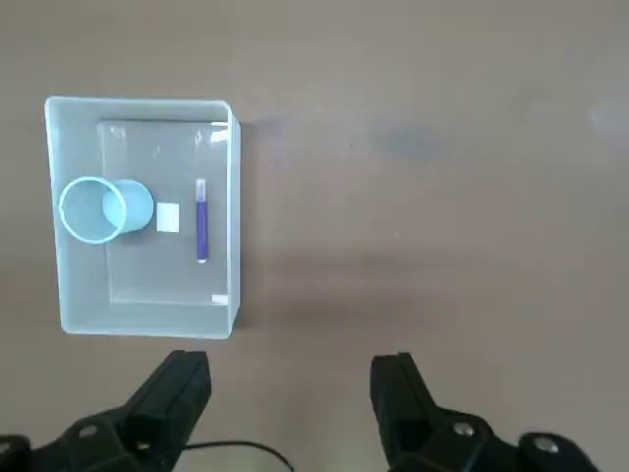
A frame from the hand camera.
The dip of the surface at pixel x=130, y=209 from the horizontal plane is 87 deg.
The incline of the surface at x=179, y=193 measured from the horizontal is 0 deg.
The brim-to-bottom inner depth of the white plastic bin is 9.9cm.
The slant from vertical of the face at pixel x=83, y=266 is 5 deg.
